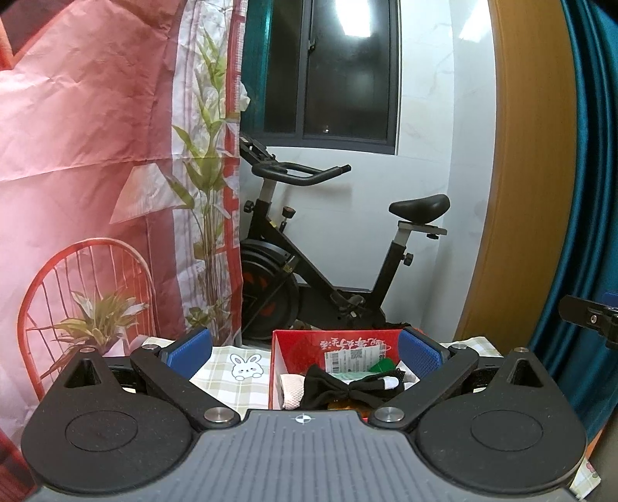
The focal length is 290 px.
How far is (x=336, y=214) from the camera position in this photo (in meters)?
1.43

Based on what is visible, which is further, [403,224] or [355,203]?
[355,203]

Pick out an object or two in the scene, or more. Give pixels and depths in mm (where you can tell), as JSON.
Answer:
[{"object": "red cardboard box", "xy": [297, 350], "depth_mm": 565}, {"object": "black bow tie", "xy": [340, 390]}, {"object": "wooden panel", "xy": [522, 193], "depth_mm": 656}, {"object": "teal curtain", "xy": [595, 174]}, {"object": "black exercise bike", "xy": [308, 270], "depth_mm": 1256}, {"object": "red printed backdrop", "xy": [97, 155], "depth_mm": 432}]

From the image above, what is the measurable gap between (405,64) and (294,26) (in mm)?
722

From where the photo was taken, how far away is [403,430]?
0.184ft

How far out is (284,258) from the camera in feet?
4.08

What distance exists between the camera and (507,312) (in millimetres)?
777

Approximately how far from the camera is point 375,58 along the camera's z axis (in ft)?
4.09

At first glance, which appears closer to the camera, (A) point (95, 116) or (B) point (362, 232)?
(A) point (95, 116)

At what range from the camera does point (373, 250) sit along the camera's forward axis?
4.740ft

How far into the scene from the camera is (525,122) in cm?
58.2

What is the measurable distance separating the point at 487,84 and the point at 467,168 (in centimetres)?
38.7

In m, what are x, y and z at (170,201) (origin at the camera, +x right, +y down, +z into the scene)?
(-0.360, -0.162, 0.704)

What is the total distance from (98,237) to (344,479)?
0.62m

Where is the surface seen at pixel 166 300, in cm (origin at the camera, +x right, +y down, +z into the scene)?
(-39.2, 11.1, 74.8)

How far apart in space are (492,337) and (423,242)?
0.67 m

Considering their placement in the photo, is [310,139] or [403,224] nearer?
[403,224]

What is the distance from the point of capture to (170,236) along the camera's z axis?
28.78 inches
